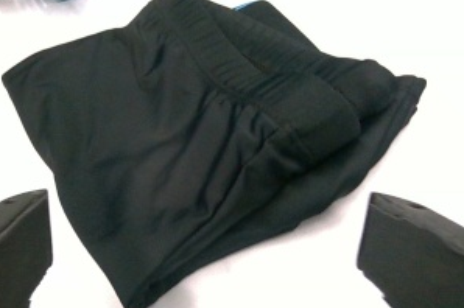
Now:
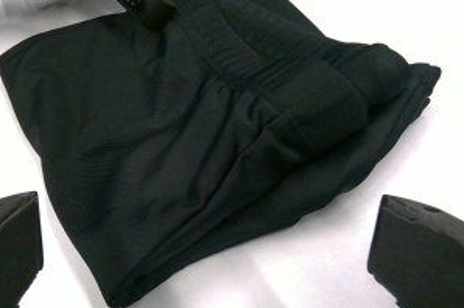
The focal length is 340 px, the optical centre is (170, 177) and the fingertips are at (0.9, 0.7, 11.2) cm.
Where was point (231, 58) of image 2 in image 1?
[230, 71]
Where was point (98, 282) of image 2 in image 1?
[116, 289]
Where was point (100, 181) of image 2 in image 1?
[111, 192]
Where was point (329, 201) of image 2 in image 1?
[327, 206]
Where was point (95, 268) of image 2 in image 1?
[112, 276]
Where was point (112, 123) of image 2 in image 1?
[119, 136]
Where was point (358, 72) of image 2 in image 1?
[350, 86]
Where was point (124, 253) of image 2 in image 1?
[139, 261]
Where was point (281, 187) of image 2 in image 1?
[282, 195]
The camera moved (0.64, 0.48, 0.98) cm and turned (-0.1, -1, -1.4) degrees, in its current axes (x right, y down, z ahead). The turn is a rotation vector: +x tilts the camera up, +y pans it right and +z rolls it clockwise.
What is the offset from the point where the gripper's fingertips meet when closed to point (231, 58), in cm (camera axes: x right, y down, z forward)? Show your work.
In image 1: (230, 71)
Lens distortion: small
Corrected for the turn = (230, 71) rotated by (0.1, 1, 1.4) degrees = (239, 72)
Disparity in y = 72 − 58 = 14 px
Pixels from centre = 72 − 177 = -105 px
Depth = (focal length × move down − pixels from centre × move ahead) / disparity = (340 × 0.48 − (-105) × 0.98) / 14 = (163.2 − (-102.9)) / 14 = 266.1 / 14 = 19.0 cm
Right of the camera = (x − centre x) × depth / focal length = (231 − 170) × 19.0 / 340 = 3.4 cm
Down from the camera = (y − centre y) × depth / focal length = (58 − 177) × 19.0 / 340 = -6.7 cm
Offset = (right, down, depth) − fingertips = (3.4, -6.7, 19.0) − (0.9, 0.7, 11.2) = (2.5, -7.4, 7.8) cm
If I closed now, would that point be between the fingertips? no
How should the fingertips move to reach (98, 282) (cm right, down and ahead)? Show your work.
In image 1: (116, 289)
Lens distortion: small
Corrected for the turn = (116, 289) rotated by (0.1, 1, 1.4) degrees = (119, 287)
Disparity in x = 119 − 98 = 21 px
Pixels from centre = 119 − 170 = -51 px
Depth = (focal length × move right − pixels from centre × move ahead) / disparity = (340 × 0.64 − (-51) × 0.98) / 21 = (217.6 − (-49.98)) / 21 = 267.58 / 21 = 12.7 cm
Right of the camera = (x − centre x) × depth / focal length = (98 − 170) × 12.7 / 340 = -2.7 cm
Down from the camera = (y − centre y) × depth / focal length = (282 − 177) × 12.7 / 340 = 3.9 cm
Offset = (right, down, depth) − fingertips = (-2.7, 3.9, 12.7) − (0.9, 0.7, 11.2) = (-3.6, 3.2, 1.5) cm
If I closed now, would that point be between the fingertips? no
